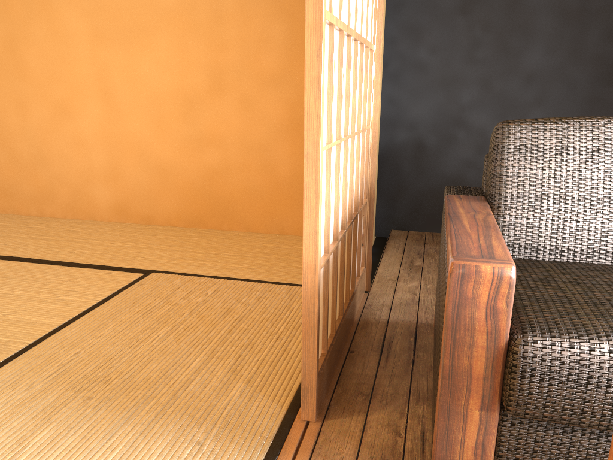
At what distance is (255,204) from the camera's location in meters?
3.20

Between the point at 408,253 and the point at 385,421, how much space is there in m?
1.56

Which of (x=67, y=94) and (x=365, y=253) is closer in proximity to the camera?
(x=365, y=253)

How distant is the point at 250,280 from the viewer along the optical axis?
243 cm

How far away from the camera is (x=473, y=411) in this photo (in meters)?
1.07

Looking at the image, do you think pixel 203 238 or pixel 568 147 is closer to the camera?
pixel 568 147

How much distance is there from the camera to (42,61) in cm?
329

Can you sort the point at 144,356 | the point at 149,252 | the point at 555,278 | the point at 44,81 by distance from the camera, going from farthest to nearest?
the point at 44,81 > the point at 149,252 > the point at 144,356 > the point at 555,278

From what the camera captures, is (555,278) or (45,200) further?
(45,200)

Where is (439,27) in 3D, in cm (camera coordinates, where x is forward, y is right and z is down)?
(299, 75, -120)

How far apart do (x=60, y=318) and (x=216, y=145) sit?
1496 mm

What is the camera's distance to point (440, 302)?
1.32m

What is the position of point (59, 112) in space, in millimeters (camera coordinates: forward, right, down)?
(3355, -1561, -807)

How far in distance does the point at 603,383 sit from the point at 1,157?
374 centimetres

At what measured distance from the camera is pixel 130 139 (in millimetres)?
3286

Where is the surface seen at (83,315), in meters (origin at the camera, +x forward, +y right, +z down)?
(2.03, -0.85, 0.29)

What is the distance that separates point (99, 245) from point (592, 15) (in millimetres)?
2926

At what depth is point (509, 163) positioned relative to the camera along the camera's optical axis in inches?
60.7

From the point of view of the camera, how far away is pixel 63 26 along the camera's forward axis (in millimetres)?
3197

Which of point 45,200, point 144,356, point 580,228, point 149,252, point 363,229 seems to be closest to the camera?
point 580,228

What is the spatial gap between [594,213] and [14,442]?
5.33 ft

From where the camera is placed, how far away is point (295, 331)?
1.92m

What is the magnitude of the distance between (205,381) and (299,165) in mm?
1738
